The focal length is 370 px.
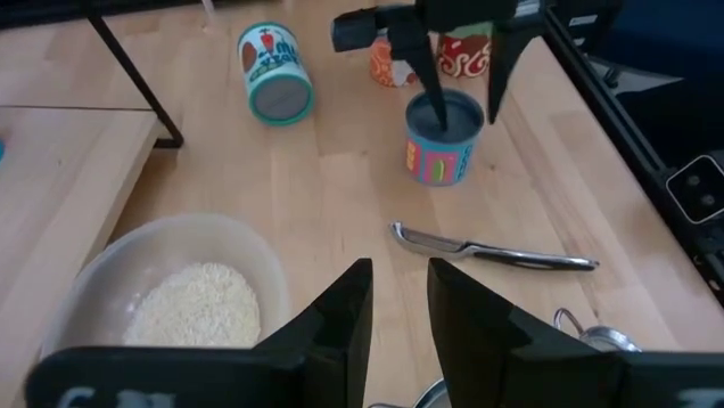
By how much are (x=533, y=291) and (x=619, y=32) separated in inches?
35.79

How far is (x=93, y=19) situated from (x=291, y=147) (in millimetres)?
176

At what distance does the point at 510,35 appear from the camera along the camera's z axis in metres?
0.244

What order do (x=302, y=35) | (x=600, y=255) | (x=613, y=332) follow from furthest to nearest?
(x=302, y=35)
(x=600, y=255)
(x=613, y=332)

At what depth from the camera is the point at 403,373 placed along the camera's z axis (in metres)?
0.253

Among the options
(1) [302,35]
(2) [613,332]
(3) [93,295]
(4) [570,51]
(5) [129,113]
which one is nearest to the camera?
(2) [613,332]

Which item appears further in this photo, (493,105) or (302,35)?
(302,35)

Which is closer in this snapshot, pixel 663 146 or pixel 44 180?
pixel 44 180

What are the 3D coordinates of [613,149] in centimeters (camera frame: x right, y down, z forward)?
(23.7, -5.1, 34.4)

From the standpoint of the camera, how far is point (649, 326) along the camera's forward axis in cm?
26.0

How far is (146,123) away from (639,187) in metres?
0.443

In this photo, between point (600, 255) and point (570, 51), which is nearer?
point (600, 255)

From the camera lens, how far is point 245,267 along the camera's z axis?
28.0cm

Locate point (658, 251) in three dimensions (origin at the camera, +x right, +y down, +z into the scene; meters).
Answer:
(0.237, 0.038, 0.290)

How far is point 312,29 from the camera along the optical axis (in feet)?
1.525

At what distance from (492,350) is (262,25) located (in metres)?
0.388

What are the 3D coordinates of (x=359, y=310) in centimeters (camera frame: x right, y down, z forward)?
(-0.1, 2.1, 7.2)

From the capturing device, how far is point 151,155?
1.217 ft

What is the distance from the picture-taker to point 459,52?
1.254 ft

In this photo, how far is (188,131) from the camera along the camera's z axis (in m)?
0.385

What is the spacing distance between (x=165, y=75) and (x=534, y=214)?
1.404ft

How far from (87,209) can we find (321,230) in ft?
0.602

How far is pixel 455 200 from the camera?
325mm
